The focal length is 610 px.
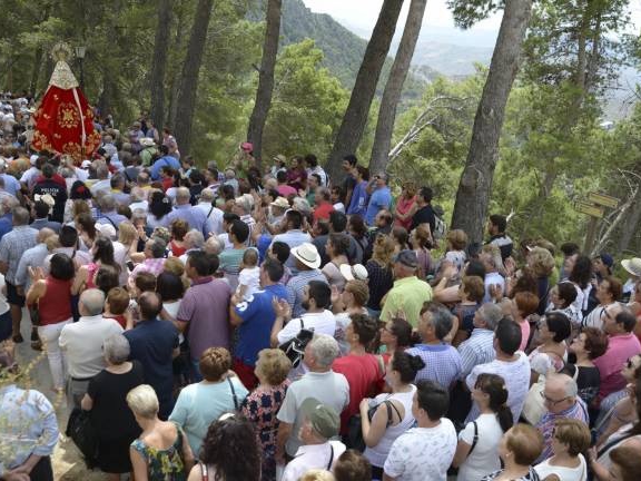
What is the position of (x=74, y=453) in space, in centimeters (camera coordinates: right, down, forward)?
(-212, 183, 534)

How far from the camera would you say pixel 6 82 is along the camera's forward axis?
48650 millimetres

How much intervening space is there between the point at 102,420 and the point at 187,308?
4.13 feet

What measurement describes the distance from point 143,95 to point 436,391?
91.6 feet

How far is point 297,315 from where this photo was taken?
5.66 meters

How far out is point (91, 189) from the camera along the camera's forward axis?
901cm

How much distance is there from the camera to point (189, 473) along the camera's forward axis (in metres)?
3.55

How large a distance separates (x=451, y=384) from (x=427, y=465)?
46.3 inches

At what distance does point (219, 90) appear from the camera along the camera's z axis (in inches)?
1345

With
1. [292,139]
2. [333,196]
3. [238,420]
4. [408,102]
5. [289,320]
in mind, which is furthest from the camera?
[408,102]

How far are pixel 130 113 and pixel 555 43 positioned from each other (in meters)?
19.7

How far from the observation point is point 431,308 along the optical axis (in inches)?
179

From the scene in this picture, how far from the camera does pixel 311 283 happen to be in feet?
16.1

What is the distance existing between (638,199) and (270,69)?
12326mm

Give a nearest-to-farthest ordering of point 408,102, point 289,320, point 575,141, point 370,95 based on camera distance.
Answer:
point 289,320
point 370,95
point 575,141
point 408,102

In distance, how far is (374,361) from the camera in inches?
177

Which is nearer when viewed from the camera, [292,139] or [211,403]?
[211,403]

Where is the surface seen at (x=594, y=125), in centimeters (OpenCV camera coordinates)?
(952, -400, 2068)

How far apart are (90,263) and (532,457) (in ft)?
15.6

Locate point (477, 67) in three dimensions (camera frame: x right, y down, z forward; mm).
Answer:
(9200, -10109, 35117)

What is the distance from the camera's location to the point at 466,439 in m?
3.82

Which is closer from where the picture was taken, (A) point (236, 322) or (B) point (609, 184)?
(A) point (236, 322)

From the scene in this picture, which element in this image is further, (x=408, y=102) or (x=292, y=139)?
(x=408, y=102)
